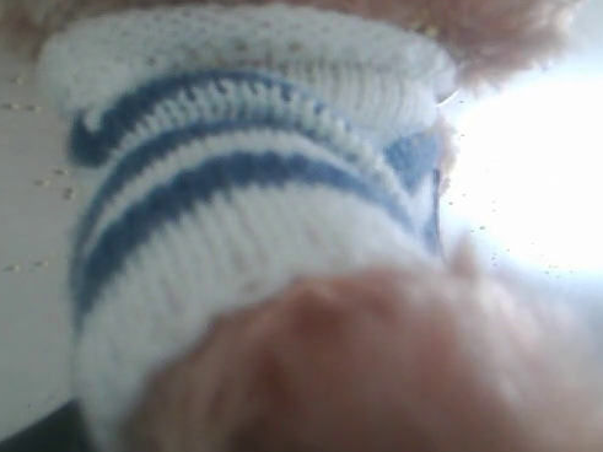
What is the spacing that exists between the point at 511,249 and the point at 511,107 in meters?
0.118

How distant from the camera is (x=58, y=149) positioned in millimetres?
206

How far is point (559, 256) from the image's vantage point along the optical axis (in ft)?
1.964

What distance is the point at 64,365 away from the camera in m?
0.217

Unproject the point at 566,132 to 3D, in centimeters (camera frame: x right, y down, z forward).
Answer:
(25.7, -9.2, 59.8)

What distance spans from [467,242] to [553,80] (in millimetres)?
208

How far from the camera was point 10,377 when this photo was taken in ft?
0.659

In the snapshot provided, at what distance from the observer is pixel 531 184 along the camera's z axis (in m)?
0.541

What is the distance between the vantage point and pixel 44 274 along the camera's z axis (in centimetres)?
20.7

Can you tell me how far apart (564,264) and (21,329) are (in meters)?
0.540

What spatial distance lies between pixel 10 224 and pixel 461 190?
326mm

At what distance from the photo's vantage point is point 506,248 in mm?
507

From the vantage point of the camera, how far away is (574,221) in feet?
2.059

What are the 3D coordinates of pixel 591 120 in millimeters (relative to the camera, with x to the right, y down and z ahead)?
(306, -111, 653)

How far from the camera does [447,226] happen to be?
43.4cm

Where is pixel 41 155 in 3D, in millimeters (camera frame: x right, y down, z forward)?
(-88, -24, 201)

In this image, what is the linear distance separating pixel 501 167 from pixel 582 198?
0.200 meters
